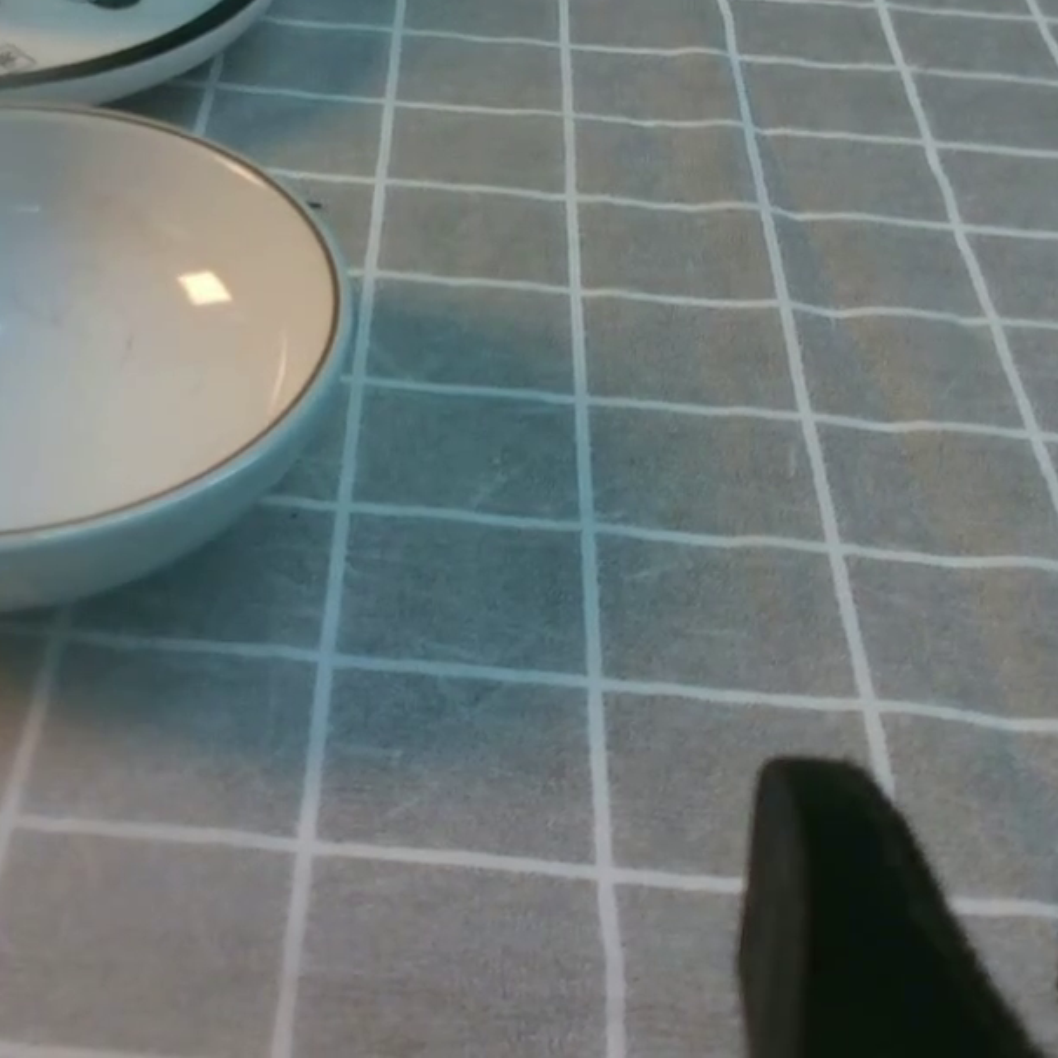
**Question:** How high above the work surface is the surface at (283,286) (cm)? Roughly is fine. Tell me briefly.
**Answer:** It's 3 cm up.

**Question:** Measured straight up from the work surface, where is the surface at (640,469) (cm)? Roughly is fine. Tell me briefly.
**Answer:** It's 0 cm up.

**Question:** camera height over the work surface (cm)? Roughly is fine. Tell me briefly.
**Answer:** It's 21 cm up.

